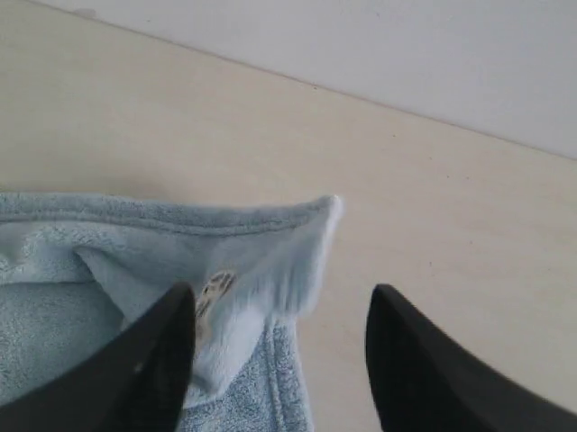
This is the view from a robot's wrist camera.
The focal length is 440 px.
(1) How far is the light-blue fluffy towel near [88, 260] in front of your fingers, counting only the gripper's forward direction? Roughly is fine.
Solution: Still 0.15 m.
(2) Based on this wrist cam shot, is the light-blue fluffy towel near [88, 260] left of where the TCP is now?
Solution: Yes
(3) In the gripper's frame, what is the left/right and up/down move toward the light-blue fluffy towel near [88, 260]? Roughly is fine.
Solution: It's 0.12 m left and 0.06 m down in the gripper's frame.
